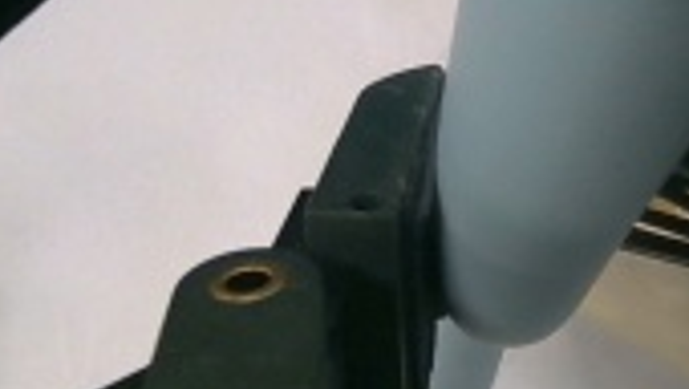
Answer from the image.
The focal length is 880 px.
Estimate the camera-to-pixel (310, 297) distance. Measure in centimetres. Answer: 7.3 centimeters.
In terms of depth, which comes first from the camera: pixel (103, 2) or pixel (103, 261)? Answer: Pixel (103, 261).
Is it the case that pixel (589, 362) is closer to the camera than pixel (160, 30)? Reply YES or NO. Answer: YES.
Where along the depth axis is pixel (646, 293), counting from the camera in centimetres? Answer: 23.8 centimeters.
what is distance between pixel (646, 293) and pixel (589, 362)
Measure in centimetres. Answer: 7.5 centimeters.
